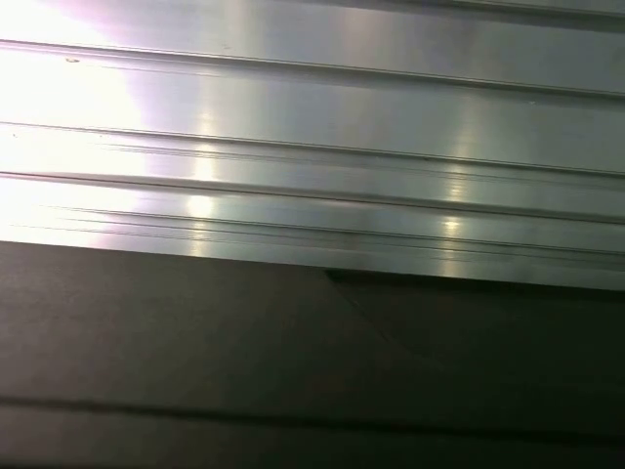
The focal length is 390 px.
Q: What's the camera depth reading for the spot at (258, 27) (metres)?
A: Estimated at 0.183 meters.
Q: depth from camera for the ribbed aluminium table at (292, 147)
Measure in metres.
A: It's roughly 0.196 meters from the lens.
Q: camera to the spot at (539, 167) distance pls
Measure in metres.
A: I'd estimate 0.197 meters.
